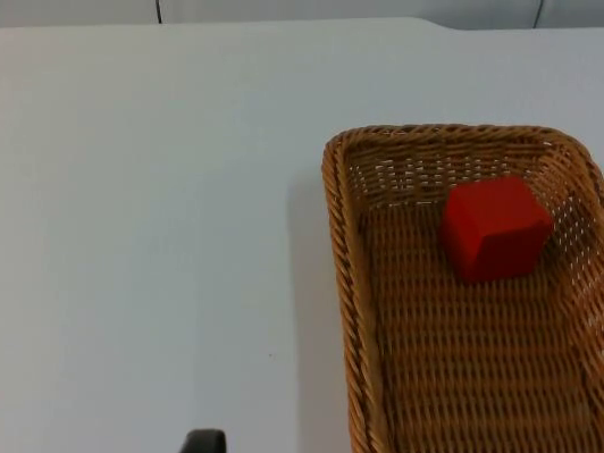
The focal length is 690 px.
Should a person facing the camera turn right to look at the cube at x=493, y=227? No.
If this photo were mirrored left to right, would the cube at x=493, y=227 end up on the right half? No.
